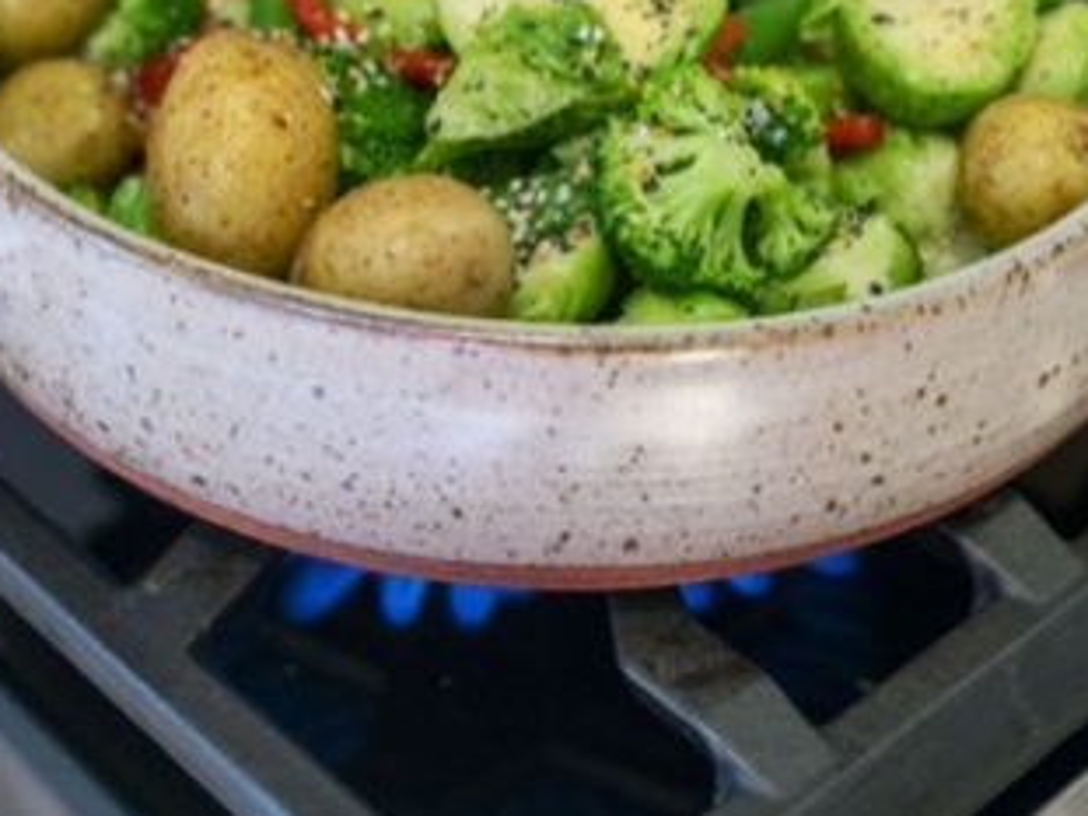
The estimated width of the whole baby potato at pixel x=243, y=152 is 3.5 centimeters.
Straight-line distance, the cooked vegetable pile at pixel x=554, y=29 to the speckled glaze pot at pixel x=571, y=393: 9.6 centimeters.
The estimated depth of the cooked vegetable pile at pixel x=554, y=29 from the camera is 73.6 centimeters.
